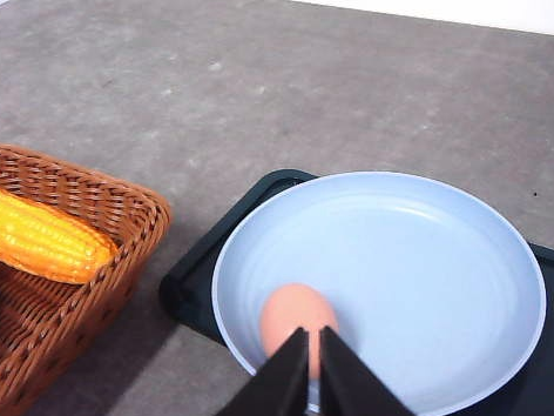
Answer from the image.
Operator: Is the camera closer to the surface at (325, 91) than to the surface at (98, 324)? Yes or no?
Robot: no
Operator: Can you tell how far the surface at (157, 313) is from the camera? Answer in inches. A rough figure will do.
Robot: 14
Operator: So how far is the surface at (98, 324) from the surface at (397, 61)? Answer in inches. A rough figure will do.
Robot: 16
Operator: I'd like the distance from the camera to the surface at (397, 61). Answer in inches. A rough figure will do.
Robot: 23
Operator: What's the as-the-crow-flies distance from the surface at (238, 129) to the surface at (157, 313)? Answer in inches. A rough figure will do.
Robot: 9
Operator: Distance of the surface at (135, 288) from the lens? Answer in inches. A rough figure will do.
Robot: 14
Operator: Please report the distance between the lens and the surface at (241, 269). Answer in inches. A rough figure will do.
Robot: 14
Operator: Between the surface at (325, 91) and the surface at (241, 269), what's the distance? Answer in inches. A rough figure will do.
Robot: 11
